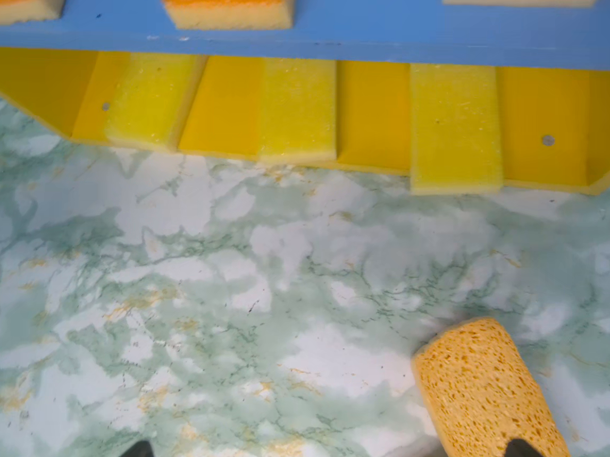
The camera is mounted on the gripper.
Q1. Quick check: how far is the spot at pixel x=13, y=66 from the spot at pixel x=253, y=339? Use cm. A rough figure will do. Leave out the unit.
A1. 31

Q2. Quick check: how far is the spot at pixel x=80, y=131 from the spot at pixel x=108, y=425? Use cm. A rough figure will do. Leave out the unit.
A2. 28

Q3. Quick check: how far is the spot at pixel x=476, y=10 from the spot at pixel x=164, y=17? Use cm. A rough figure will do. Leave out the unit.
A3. 18

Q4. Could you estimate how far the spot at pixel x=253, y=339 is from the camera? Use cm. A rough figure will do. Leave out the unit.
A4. 31

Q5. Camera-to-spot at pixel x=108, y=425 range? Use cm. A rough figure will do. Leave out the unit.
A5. 31

